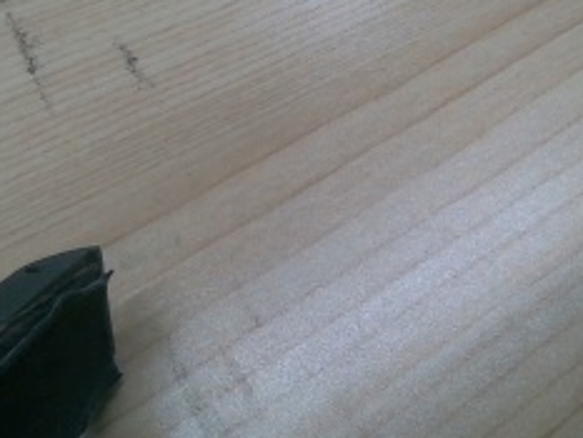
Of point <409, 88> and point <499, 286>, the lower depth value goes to point <499, 286>.
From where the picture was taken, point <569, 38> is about 12.8 cm away.
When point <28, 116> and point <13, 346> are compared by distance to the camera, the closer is point <13, 346>.
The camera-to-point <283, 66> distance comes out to 12.8 cm.
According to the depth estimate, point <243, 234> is 10.8 cm from the camera.
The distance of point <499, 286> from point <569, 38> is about 6.9 cm.
